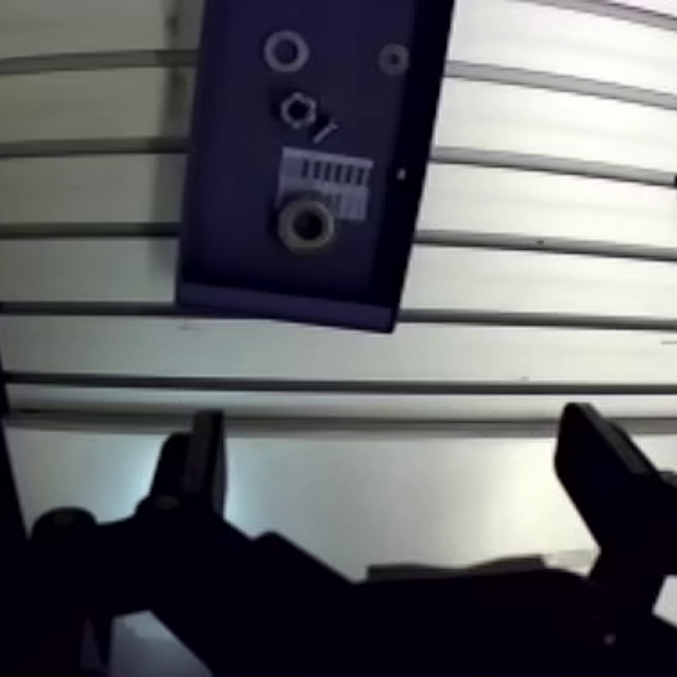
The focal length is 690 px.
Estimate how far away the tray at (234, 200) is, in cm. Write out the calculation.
Actual size ≈ 12.6 cm
Opposite edges: (192, 143), (426, 167)
Size in pixels = √((426 - 192)² + (167 - 143)²) = 235 px
Distance from the camera = focal length × actual size / size in pixels = 690 × 12.6 / 235 = 37.0 cm
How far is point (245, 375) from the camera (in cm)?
43.5
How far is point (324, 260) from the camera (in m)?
0.396
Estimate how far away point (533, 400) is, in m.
0.445
